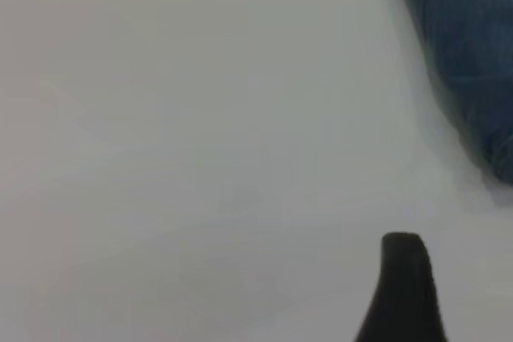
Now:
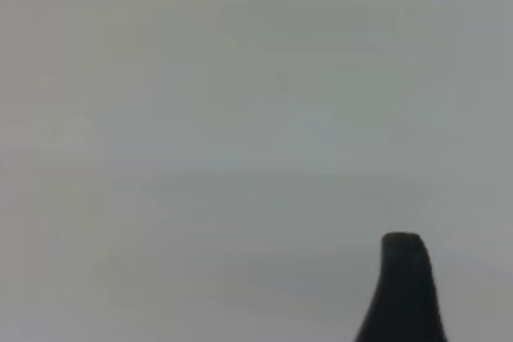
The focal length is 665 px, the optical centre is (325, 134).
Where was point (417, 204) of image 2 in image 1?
[258, 184]
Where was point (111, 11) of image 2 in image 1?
out of view
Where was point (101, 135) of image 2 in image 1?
out of view
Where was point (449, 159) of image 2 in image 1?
[277, 129]
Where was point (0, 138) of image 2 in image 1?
out of view
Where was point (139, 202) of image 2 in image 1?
out of view
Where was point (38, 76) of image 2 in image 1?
out of view
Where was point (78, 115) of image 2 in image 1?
out of view
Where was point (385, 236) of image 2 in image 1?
on the gripper
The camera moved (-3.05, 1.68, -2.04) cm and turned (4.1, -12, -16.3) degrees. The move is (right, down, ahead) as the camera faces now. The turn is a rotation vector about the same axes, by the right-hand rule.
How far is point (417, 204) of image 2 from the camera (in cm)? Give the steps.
Same point in image 1: (258, 184)
Lens distortion: small
Corrected for the turn = (258, 184) rotated by (-4.1, 12, 16.3) degrees = (378, 230)
Disparity in x = 378 - 417 = -39 px
Pixels from centre = 378 - 325 = 53 px
Depth = (focal length * move right - pixels from centre * move ahead) / disparity = (665 * (-3.05) - 53 * (-2.04)) / (-39) = (-2028.25 - (-108.12)) / (-39) = -1920.13 / (-39) = 49.2 cm
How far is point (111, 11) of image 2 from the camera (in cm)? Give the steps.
Same point in image 1: out of view, so can't triangulate
Depth ~ 60.4 cm
